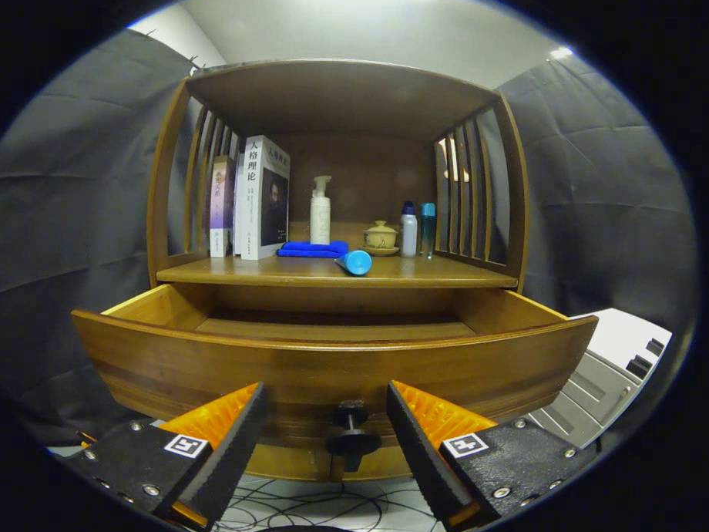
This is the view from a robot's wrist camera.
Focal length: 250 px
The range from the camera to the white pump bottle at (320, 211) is five hundred twenty-six millimetres.
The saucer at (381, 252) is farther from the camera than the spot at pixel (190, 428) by four hundred sixty-five millimetres.
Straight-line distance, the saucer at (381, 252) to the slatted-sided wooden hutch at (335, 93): three hundred ninety-two millimetres.
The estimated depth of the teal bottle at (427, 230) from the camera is five hundred sixty-nine millimetres.
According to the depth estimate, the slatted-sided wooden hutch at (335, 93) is three hundred seventy-four millimetres from the camera.
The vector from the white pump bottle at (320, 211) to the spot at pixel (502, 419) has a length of five hundred fourteen millimetres.
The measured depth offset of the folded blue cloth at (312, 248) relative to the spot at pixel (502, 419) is three hundred thirty-three millimetres.
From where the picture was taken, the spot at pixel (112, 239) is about five hundred ninety millimetres away.
